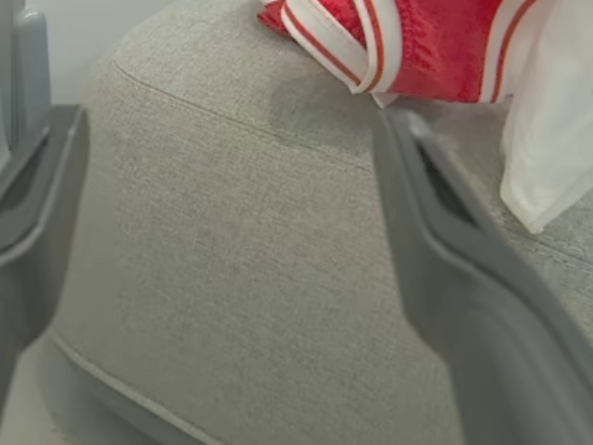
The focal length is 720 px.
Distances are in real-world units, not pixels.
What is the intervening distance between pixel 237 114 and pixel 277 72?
0.038 m

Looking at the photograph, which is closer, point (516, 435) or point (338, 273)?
point (516, 435)

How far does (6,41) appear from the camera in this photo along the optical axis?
66.9cm

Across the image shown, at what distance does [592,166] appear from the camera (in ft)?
1.079

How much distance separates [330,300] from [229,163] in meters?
0.091

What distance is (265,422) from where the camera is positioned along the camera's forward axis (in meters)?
0.445

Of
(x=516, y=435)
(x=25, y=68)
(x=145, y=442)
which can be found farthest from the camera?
(x=25, y=68)

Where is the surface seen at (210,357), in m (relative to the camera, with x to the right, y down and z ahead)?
(-0.051, 0.079, 0.441)

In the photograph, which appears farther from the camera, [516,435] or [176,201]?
[176,201]

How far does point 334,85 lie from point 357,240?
0.094m

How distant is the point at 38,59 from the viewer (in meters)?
0.706

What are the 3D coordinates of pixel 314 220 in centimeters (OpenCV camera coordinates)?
(0.9, -0.2, 38.4)

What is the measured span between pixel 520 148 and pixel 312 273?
0.121 m

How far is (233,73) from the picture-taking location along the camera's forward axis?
1.368ft

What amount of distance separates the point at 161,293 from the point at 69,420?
22.9 cm

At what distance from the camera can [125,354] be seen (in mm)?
481

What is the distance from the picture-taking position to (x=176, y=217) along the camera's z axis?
16.19 inches

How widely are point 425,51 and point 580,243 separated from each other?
11.5 centimetres

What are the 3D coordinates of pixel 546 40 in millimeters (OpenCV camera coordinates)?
(108, -79, 312)

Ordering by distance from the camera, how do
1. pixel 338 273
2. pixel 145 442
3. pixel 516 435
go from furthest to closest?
pixel 145 442 > pixel 338 273 > pixel 516 435

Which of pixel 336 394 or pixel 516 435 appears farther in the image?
pixel 336 394

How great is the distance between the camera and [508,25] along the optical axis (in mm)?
331

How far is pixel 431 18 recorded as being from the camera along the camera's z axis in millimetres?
342
